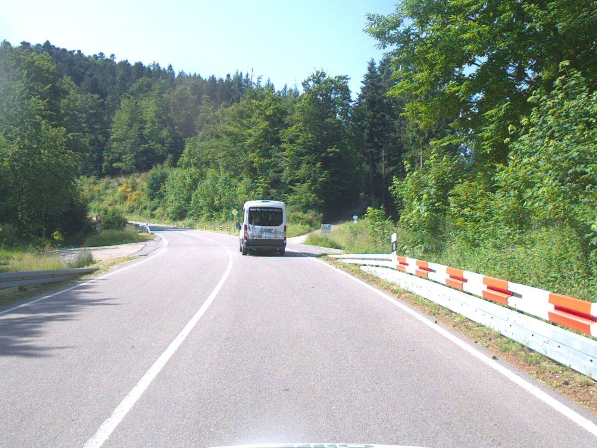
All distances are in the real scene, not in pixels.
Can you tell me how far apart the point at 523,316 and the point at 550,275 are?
2.60 meters

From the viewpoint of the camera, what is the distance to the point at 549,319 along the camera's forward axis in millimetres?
8274

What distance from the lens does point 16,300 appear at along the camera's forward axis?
12414mm

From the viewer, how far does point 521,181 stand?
1311cm

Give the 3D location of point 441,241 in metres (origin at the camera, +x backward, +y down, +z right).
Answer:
(-17.85, 0.50, 4.25)

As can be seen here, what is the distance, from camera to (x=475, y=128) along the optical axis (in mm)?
20837

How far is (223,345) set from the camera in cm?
750

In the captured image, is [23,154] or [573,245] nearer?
[573,245]

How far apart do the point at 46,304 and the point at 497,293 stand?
329 inches

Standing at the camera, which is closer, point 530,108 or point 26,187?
point 530,108

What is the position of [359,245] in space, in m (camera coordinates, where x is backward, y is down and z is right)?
(-28.08, 0.93, 2.81)

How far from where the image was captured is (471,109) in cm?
1999

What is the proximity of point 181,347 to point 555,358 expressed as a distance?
4.37m

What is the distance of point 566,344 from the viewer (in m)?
6.64

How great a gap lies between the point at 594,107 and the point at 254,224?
16.7 m

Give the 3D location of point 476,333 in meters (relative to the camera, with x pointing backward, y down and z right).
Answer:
(-8.33, 1.44, 2.45)

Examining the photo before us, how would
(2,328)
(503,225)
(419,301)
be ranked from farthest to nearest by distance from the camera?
(503,225), (419,301), (2,328)

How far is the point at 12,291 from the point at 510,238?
11311 mm

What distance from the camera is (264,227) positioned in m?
26.9

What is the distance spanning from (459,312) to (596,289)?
218 cm

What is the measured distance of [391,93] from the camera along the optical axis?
735 inches

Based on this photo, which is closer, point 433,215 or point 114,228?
point 433,215

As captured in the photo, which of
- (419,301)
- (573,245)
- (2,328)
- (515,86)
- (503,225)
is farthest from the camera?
(515,86)
